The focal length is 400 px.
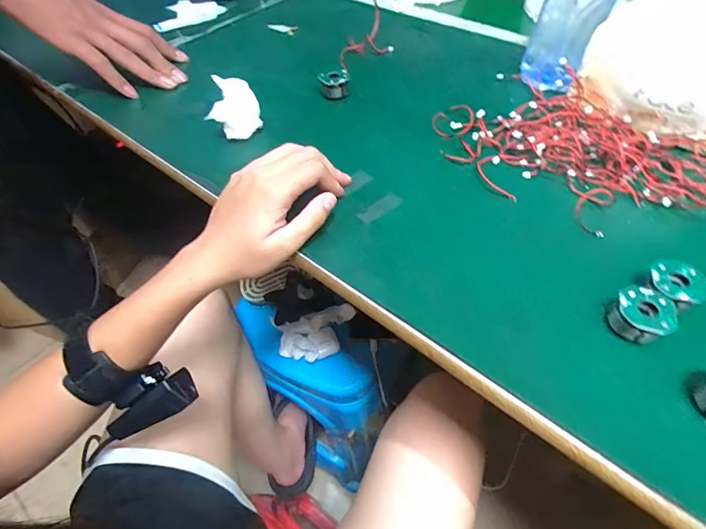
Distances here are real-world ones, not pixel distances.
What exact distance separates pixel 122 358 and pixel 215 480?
181 mm

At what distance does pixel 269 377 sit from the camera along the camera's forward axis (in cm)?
63.9

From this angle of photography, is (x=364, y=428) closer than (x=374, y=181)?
No

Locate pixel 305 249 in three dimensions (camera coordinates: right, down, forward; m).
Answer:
(-0.036, -0.011, 0.304)

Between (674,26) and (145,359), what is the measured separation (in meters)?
0.51

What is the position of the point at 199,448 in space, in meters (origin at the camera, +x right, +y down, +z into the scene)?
(-0.161, 0.193, 0.421)

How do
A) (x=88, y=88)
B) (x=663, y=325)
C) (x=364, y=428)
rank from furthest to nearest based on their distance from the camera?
(x=364, y=428)
(x=88, y=88)
(x=663, y=325)

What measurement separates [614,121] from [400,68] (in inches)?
9.38

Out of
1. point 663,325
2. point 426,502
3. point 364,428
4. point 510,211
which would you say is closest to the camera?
point 663,325

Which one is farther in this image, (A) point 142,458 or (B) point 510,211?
(A) point 142,458

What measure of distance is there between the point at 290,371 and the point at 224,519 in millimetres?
227

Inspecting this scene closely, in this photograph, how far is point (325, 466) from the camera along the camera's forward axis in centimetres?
80.1

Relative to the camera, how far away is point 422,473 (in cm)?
38.6

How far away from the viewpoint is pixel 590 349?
10.70 inches

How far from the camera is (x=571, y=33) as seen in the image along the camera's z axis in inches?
15.07

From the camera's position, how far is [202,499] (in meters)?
0.39

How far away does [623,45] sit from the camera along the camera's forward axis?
34.9 centimetres

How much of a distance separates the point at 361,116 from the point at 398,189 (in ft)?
0.40

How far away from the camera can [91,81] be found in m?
0.45

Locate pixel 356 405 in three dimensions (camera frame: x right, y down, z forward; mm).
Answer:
(5, 212, 604)

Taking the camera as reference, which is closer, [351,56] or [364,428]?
[351,56]

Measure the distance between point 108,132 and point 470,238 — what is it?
0.39 metres

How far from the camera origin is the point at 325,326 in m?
0.62
